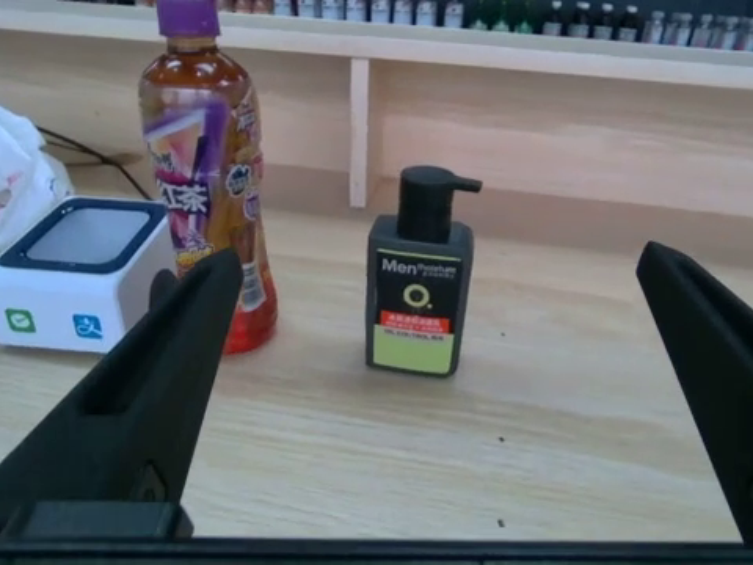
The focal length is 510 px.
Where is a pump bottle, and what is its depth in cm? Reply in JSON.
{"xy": [421, 283], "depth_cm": 30.6}
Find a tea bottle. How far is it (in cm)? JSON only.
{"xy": [204, 173], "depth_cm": 28.4}
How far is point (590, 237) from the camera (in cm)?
53.1
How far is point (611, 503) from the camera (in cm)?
27.8
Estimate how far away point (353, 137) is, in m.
0.528
